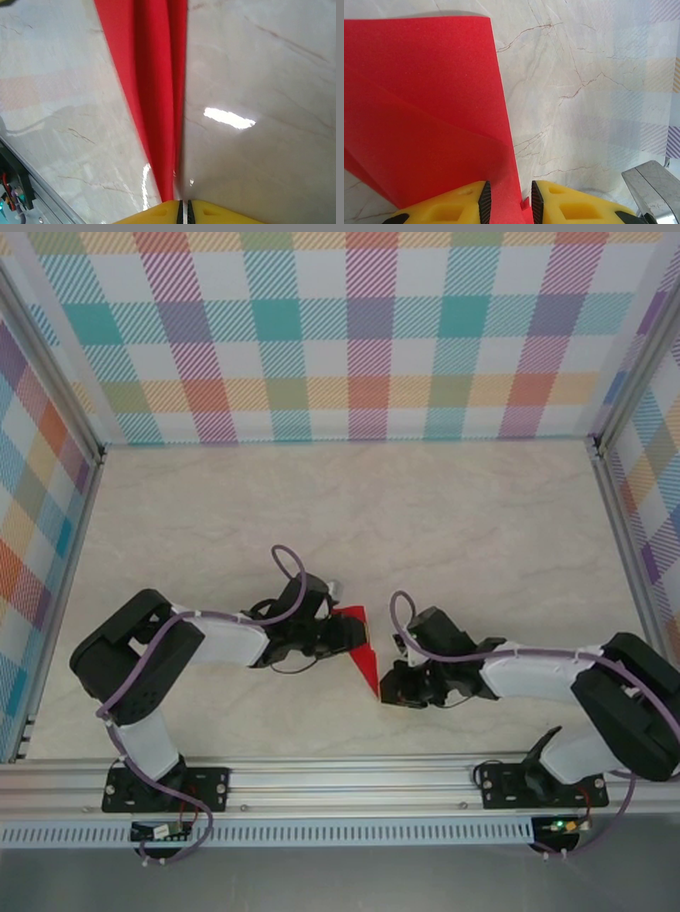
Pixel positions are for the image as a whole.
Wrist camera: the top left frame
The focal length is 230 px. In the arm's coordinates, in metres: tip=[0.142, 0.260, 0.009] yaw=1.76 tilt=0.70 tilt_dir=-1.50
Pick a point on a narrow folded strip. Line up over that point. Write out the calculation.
Narrow folded strip: at (153, 85)
Going straight down, the gripper lands at: (189, 208)
Error right in the picture ≈ -0.014 m
Error up in the picture ≈ 0.050 m
Picture right, in the arm's axes = (cos(yaw), sin(yaw)) = (cos(1.76), sin(1.76)) = (-0.188, 0.982)
Picture up, in the arm's axes = (-sin(yaw), cos(yaw)) = (-0.982, -0.188)
Move = error right × picture right + error up × picture up = -0.014 × (-0.188, 0.982) + 0.050 × (-0.982, -0.188) = (-0.046, -0.023) m
New position = tip + move = (0.142, 0.260) + (-0.046, -0.023) = (0.096, 0.237) m
Distance to move = √((-0.046)² + (-0.023)²) = 0.051 m
Lined up before the move (within 0.02 m)? 0.051 ≥ 0.02, so no
